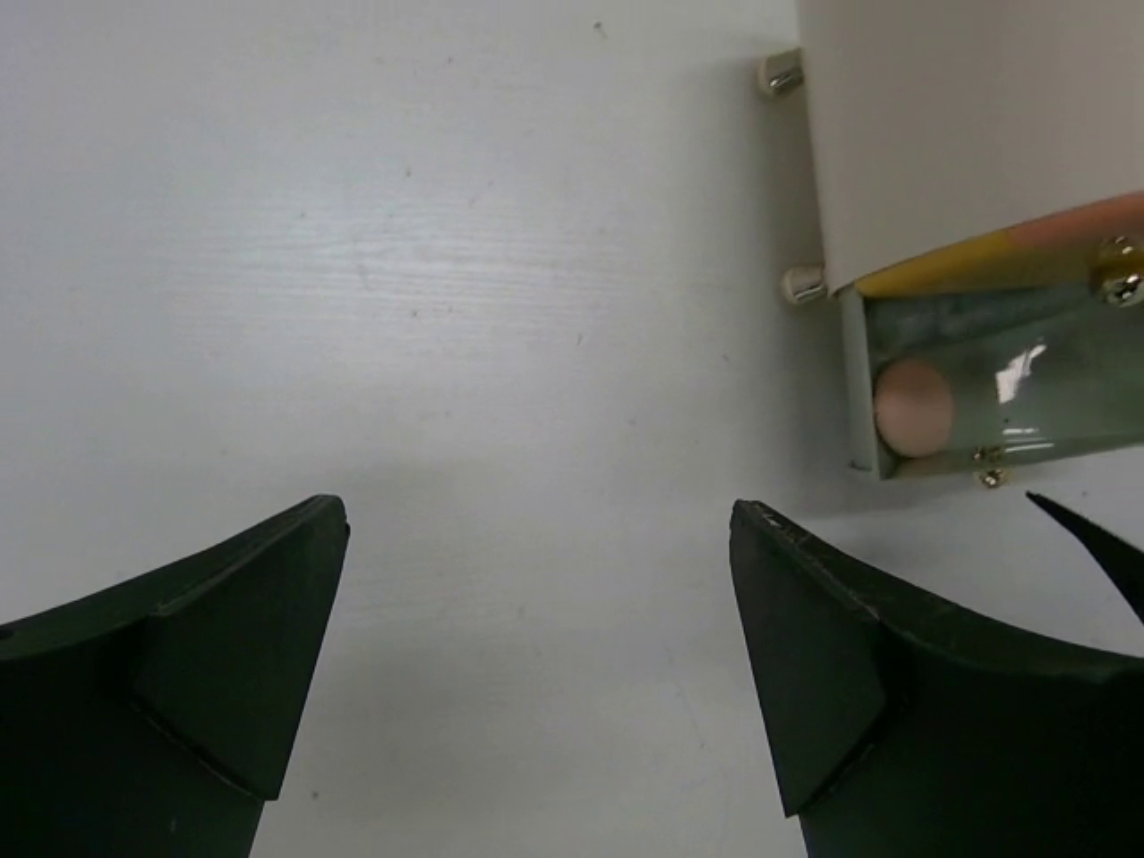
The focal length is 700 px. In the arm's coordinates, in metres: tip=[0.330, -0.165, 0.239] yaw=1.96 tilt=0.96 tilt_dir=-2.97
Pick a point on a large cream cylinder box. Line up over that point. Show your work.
Large cream cylinder box: at (978, 124)
Going straight down, the gripper lands at: (424, 484)
Offset right in the picture ≈ 0.183 m
Offset up in the picture ≈ 0.136 m
Picture right, in the arm's axes = (cos(yaw), sin(yaw)) = (cos(1.96), sin(1.96)) = (-0.379, 0.925)
Picture up, in the arm's axes = (-sin(yaw), cos(yaw)) = (-0.925, -0.379)
Move = offset right · picture right + offset up · picture up = 0.183 · (-0.379, 0.925) + 0.136 · (-0.925, -0.379) = (-0.195, 0.118) m
Target = tip + move = (0.330, -0.165) + (-0.195, 0.118) = (0.135, -0.047) m
Length of the move = √((-0.195)² + 0.118²) = 0.228 m
Lined up already (within 0.02 m)? 0.228 ≥ 0.02, so no
